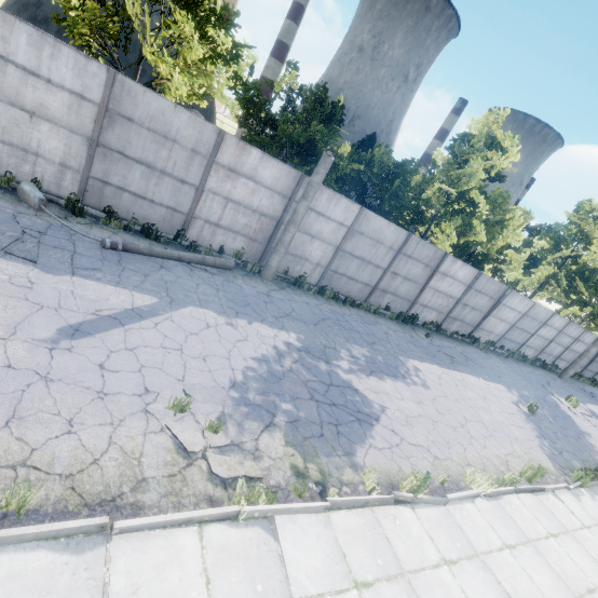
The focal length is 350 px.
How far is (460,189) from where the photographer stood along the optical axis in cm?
1704

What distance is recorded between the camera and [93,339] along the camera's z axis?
19.2ft

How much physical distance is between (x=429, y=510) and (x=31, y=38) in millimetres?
13258

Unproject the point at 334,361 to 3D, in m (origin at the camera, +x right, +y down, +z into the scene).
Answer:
(0.98, 1.76, 9.67)

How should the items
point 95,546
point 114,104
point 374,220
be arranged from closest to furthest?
point 95,546, point 114,104, point 374,220

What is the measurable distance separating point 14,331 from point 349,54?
93.8m

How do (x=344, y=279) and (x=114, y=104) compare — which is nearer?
(x=114, y=104)

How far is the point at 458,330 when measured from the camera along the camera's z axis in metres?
19.8

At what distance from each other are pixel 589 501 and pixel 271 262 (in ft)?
39.8

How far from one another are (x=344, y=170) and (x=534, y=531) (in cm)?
1414

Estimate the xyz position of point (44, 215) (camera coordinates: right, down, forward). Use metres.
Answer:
(-6.40, -2.09, 8.67)

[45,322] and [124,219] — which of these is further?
[124,219]

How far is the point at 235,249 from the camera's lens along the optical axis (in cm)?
1235

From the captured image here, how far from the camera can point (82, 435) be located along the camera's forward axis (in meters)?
4.32

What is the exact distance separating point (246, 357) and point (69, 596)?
495 centimetres

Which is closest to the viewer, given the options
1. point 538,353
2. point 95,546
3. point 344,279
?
point 95,546

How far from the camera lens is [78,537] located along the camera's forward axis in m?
3.40

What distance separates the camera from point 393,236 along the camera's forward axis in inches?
588

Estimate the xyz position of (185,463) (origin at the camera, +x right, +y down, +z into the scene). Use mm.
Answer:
(-1587, 2294, 4689)

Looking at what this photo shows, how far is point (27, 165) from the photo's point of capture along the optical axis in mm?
9269

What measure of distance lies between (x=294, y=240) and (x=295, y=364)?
6186 millimetres

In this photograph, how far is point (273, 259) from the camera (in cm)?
1217

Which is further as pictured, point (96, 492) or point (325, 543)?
point (325, 543)
